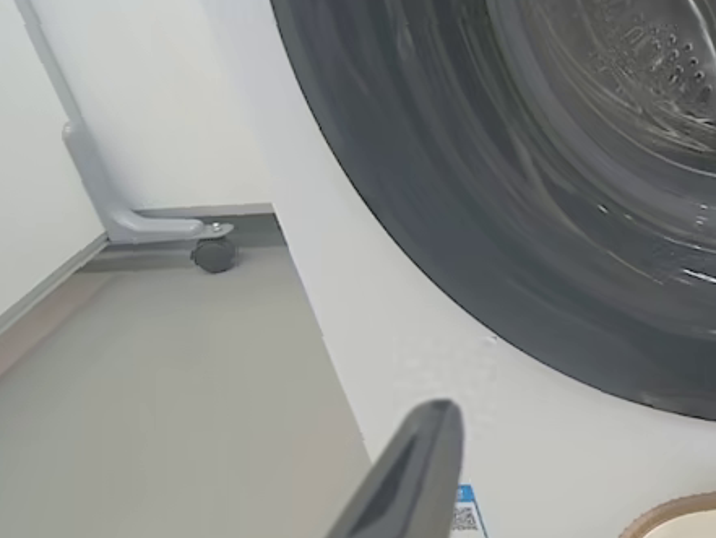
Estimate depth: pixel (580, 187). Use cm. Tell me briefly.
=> 40.1 centimeters or so.
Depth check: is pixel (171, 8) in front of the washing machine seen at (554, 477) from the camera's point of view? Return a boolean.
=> false
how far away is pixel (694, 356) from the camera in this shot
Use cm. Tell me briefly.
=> Approximately 38.6 centimeters.
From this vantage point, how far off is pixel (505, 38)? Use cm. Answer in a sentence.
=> Its depth is about 37.8 centimeters.
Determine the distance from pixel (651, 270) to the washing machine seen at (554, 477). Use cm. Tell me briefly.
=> Just about 17.8 centimeters.
